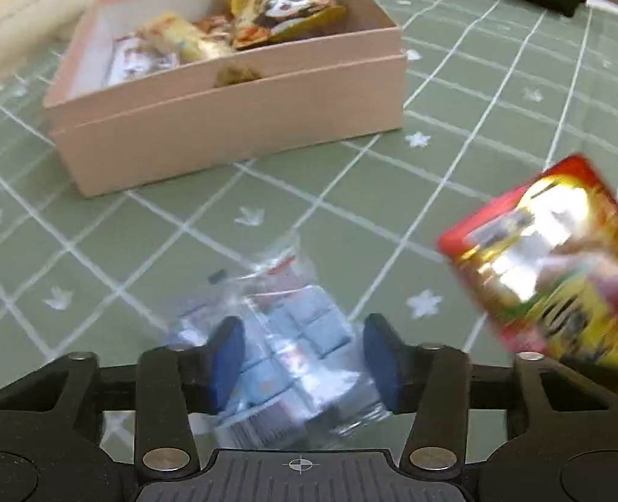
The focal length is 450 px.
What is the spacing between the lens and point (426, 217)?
0.736ft

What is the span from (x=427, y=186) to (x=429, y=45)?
16.6 centimetres

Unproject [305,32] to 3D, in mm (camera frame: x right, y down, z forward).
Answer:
(-2, -152, 291)

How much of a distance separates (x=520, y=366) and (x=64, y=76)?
0.885 feet

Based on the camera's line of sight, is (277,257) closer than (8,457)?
No

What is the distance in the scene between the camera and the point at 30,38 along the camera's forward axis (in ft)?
1.23

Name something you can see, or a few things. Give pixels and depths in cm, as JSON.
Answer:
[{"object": "counter", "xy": [14, 206], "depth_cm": 25.4}]

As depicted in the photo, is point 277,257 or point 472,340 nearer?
point 472,340

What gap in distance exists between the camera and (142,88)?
0.682ft

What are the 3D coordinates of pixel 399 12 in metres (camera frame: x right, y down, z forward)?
(0.084, -0.217, 0.370)

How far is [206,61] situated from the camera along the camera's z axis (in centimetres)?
20.7

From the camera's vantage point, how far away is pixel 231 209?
0.779 feet

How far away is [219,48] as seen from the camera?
0.923 feet

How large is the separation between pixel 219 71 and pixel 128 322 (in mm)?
130

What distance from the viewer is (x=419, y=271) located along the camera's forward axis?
0.676 ft

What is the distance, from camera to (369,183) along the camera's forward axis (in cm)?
24.2

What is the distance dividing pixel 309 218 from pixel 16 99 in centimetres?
32.0

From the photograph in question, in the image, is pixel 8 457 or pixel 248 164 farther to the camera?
pixel 248 164
